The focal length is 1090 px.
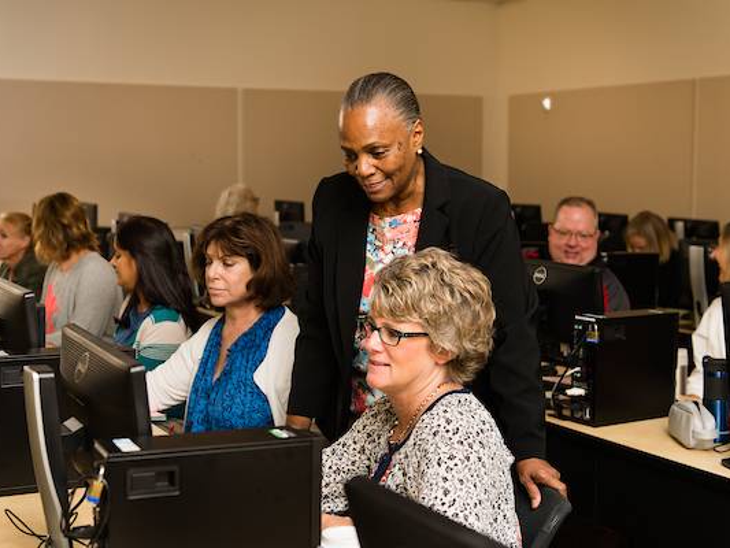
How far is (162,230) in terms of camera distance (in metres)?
3.75

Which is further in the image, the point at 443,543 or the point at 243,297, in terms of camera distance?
the point at 243,297

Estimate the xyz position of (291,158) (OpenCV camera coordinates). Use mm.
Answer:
(-694, -1087, 10269)

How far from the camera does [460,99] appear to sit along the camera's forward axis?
11155 mm

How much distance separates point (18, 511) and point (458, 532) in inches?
61.9

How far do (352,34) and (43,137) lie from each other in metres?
3.12

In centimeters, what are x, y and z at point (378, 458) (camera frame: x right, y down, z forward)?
(3, 37, 219)

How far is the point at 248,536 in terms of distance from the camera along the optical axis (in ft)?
5.95

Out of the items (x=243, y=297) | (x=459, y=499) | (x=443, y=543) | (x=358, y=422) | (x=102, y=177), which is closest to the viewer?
(x=443, y=543)

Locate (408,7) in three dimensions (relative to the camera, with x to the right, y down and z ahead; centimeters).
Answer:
(43, -263, 1081)

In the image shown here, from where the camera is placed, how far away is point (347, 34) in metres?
10.5

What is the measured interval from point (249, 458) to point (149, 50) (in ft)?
27.0

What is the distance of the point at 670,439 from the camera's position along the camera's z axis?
3.34 m

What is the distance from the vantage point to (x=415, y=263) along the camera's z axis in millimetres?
2057

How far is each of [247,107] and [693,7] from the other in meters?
3.95

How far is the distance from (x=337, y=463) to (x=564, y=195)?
8257mm

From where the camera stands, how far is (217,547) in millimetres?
1794

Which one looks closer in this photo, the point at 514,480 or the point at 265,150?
the point at 514,480

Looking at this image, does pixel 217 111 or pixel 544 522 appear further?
pixel 217 111

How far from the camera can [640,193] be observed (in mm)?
9219

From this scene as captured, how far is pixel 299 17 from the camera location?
1018 cm

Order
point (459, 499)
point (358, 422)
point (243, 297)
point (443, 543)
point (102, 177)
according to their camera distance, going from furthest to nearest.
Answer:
1. point (102, 177)
2. point (243, 297)
3. point (358, 422)
4. point (459, 499)
5. point (443, 543)

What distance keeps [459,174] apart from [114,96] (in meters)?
7.48
